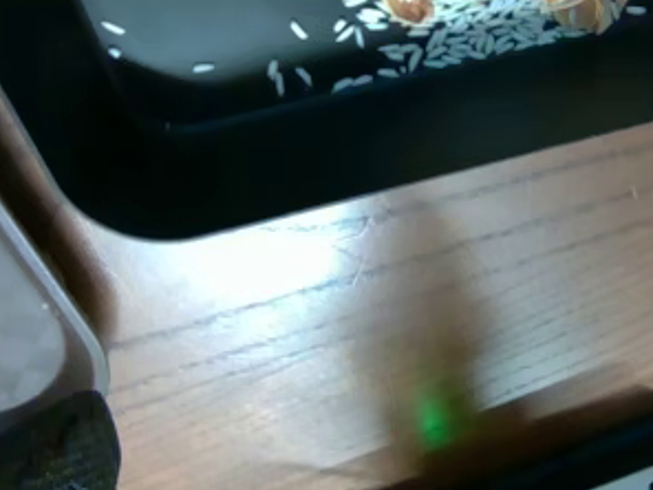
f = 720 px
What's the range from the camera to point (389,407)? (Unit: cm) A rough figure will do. 30cm.
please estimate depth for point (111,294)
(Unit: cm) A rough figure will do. 25cm.
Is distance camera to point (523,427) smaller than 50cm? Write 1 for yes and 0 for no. 1
